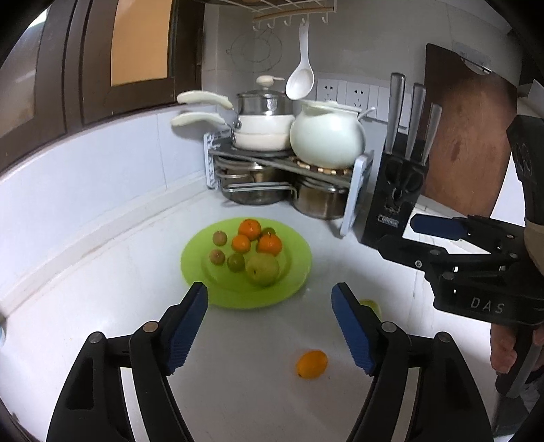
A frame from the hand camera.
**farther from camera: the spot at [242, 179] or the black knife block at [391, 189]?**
The more distant is the spot at [242, 179].

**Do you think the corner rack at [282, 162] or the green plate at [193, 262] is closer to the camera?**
It's the green plate.

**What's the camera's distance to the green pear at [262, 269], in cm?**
The depth is 29 centimetres.

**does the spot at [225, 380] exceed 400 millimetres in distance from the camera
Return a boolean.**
False

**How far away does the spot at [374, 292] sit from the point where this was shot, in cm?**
That's 30 centimetres.

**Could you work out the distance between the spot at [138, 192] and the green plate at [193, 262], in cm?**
Straight line: 26 centimetres.

